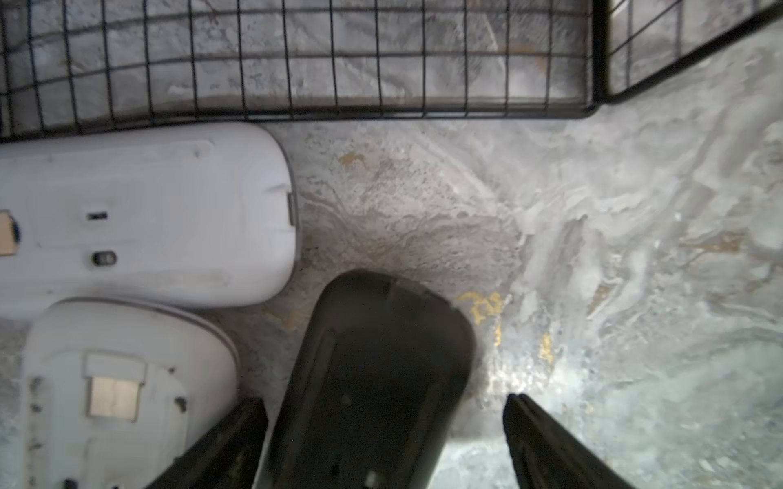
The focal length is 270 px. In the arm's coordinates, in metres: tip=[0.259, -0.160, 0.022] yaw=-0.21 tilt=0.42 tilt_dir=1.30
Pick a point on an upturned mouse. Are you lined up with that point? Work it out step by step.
Upturned mouse: pixel (144, 215)
Where the gripper would land: (385, 404)
Gap right in the image ≈ -0.068 m
Gap up in the image ≈ 0.060 m
Image right, in the arm's axes = (cos(yaw), sin(yaw)) = (cos(-0.21), sin(-0.21)) = (0.978, -0.208)
Image up, in the arm's axes = (-sin(yaw), cos(yaw)) = (0.208, 0.978)
Move = gap right · image right + gap up · image up = -0.068 · (0.978, -0.208) + 0.060 · (0.208, 0.978) = (-0.054, 0.073) m
Target = tip + move = (0.259, -0.160) + (-0.054, 0.073) = (0.205, -0.087) m
Length of the move = √((-0.054)² + 0.073²) = 0.091 m
Lined up (within 0.02 m)? 0.091 ≥ 0.02, so no
